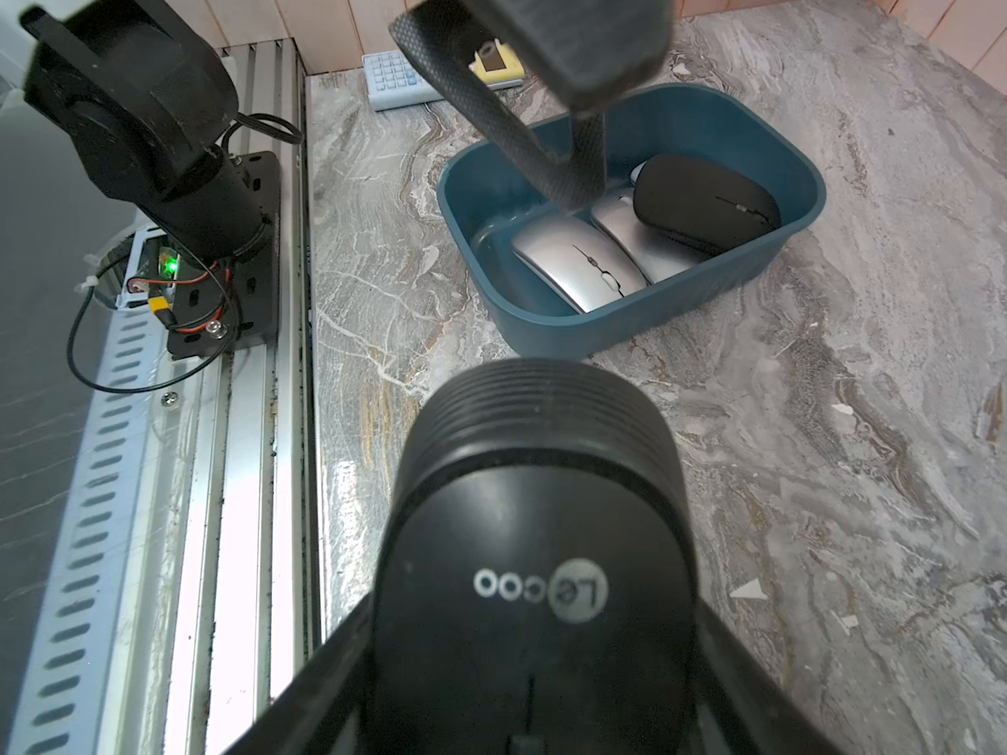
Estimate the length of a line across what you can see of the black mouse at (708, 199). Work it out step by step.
Physical size ≈ 6.1 cm
Edges: (688, 244), (724, 167)
Apparent size = sqrt((724 - 688)^2 + (244 - 167)^2) = 85 px
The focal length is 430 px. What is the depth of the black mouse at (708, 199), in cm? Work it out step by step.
Depth = focal length * physical size / apparent size = 430 * 6.1 / 85 = 30.9 cm
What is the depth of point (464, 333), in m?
0.307
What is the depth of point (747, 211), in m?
0.296
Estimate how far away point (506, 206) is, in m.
0.347
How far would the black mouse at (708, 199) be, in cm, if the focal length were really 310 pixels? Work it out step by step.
Depth = focal length * physical size / apparent size = 310 * 6.1 / 85 = 22.2 cm
